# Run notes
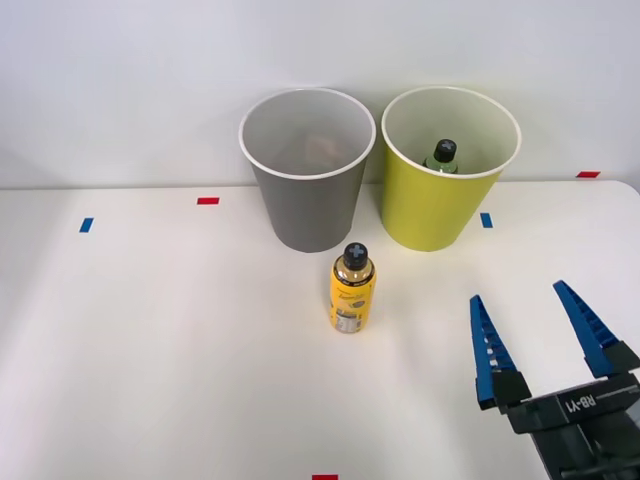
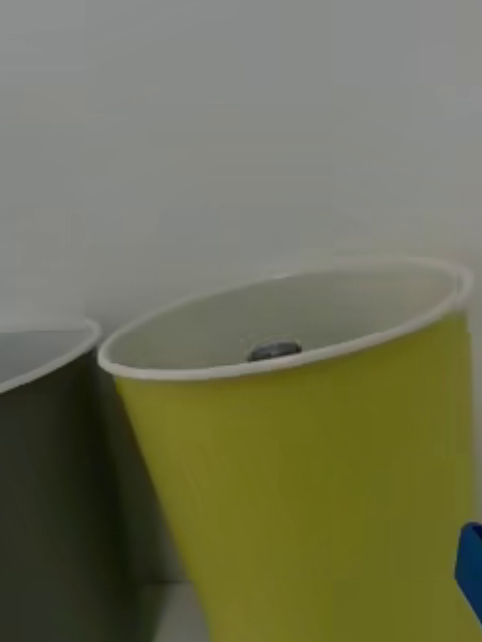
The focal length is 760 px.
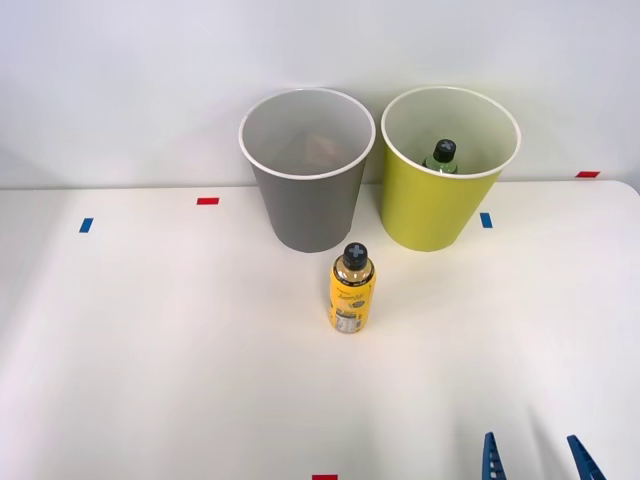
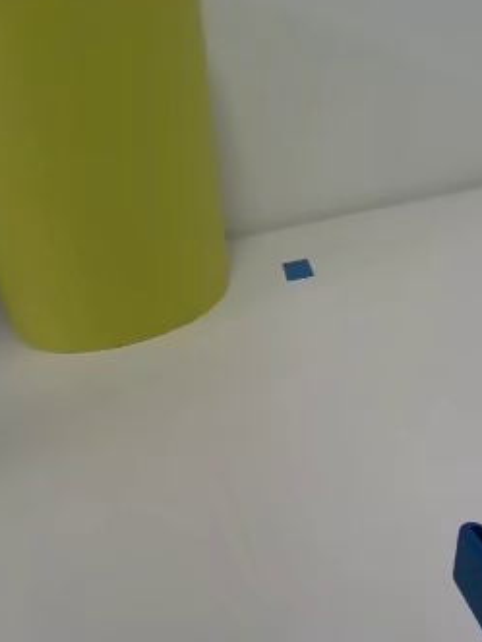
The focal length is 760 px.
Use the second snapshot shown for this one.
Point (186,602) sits 56.9cm from the camera.
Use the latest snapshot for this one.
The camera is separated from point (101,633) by 25.8cm.
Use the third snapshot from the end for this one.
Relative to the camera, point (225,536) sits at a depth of 37.8cm.
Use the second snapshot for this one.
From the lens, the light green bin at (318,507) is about 35.7cm away.
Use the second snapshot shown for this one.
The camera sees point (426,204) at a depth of 48.9cm.
